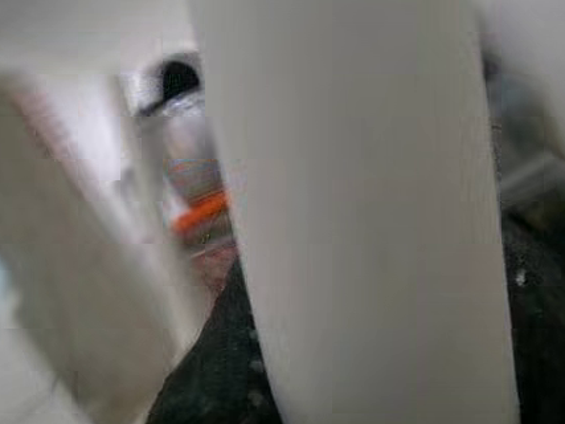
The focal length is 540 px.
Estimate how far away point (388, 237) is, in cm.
5.5
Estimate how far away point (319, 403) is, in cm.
5.9
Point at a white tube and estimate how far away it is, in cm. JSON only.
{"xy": [346, 96], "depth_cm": 5.7}
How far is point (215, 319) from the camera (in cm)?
6.8
